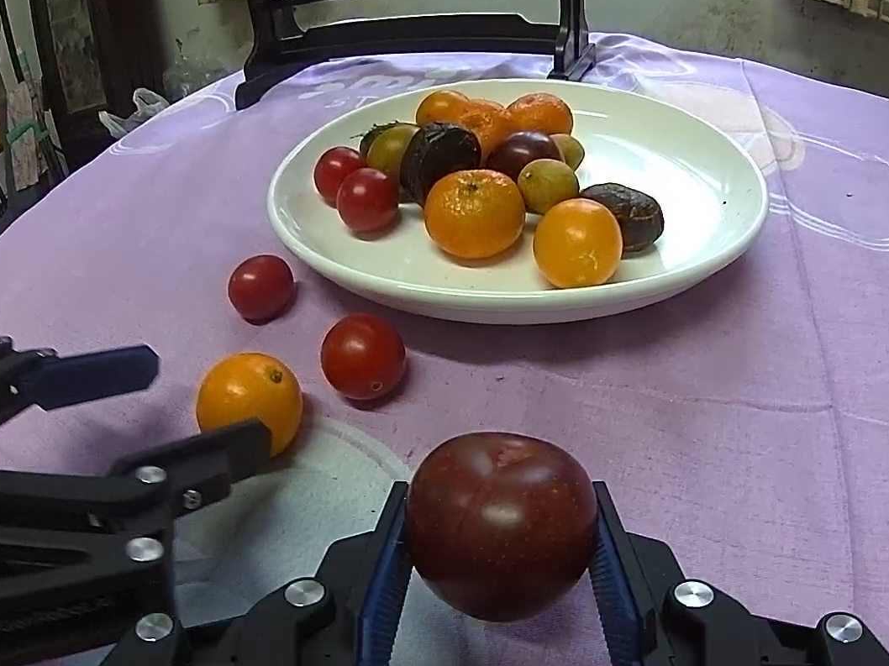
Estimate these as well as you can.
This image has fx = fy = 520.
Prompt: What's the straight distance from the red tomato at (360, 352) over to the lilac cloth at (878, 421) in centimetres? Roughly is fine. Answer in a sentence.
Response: The vector from the red tomato at (360, 352) to the lilac cloth at (878, 421) has a length of 20 cm.

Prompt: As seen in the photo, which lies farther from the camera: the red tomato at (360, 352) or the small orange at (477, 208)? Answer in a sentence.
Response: Checking the red tomato at (360, 352) against the small orange at (477, 208), the farther from the camera turns out to be the small orange.

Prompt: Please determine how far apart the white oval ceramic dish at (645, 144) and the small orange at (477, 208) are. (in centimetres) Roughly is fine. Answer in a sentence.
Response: As the crow flies, the white oval ceramic dish at (645, 144) to the small orange at (477, 208) is 15 cm.

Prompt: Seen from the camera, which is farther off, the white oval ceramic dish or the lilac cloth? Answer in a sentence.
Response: Given the white oval ceramic dish and the lilac cloth, the farther one from the lens is the white oval ceramic dish.

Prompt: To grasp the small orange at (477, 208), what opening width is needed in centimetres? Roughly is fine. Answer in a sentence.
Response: The width of the small orange at (477, 208) is 4 cm.

